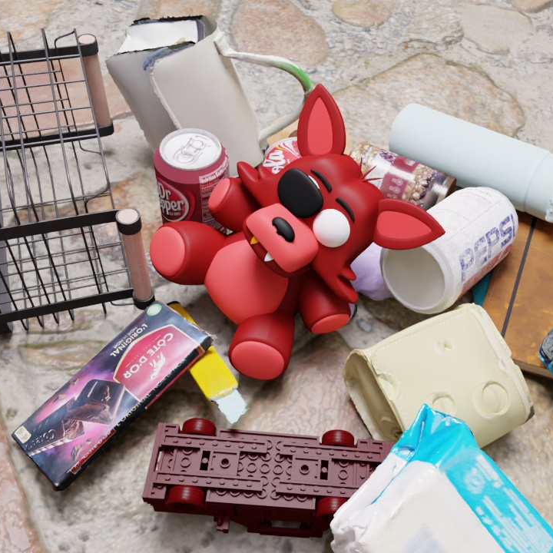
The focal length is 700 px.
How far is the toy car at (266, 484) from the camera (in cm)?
50.9
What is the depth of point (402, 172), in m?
0.691
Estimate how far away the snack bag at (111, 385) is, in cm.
54.0
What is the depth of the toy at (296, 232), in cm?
56.9
